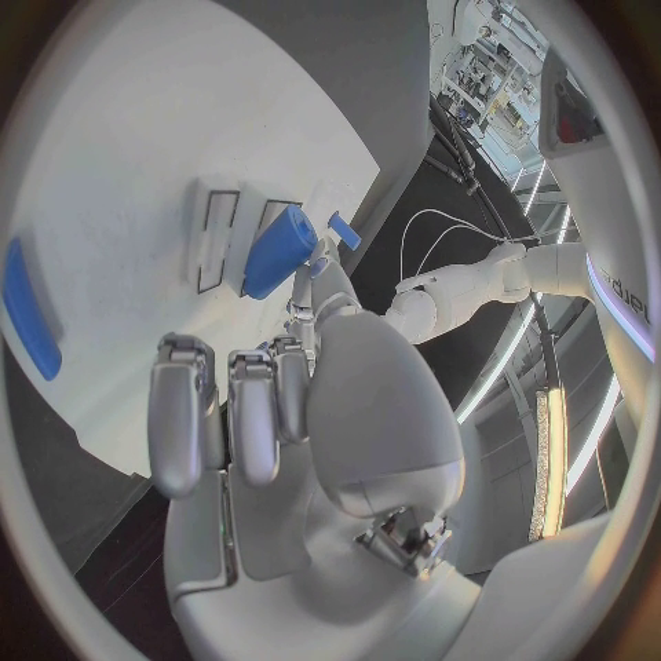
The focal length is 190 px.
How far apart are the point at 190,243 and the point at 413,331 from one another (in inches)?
13.74

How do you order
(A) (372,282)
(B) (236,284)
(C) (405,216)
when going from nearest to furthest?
(B) (236,284)
(C) (405,216)
(A) (372,282)

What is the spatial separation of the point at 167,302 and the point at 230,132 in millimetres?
91

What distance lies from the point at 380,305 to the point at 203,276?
748 millimetres

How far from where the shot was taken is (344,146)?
14.9cm

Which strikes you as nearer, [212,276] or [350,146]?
[212,276]

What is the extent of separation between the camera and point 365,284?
772 millimetres

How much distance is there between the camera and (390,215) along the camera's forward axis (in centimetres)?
63.7

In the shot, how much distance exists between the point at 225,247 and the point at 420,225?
2.355 feet

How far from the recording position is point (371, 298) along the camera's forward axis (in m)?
0.78

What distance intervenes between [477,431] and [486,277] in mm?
3001

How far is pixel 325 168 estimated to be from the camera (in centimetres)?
15.0

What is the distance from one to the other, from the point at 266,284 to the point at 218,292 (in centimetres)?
4.7

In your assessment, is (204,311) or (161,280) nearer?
(161,280)

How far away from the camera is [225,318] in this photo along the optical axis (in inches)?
6.92

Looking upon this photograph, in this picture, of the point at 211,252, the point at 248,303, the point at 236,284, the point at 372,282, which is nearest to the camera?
the point at 211,252

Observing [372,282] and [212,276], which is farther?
[372,282]

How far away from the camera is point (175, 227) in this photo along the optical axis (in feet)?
0.24

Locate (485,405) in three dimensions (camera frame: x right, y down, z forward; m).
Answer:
(2.575, 0.953, 2.213)

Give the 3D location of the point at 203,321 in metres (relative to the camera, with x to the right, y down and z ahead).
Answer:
(-0.106, -0.006, 0.145)

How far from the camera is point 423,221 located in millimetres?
599

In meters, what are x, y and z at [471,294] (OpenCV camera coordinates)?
(0.315, -0.063, 0.321)

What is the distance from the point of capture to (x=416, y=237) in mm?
630
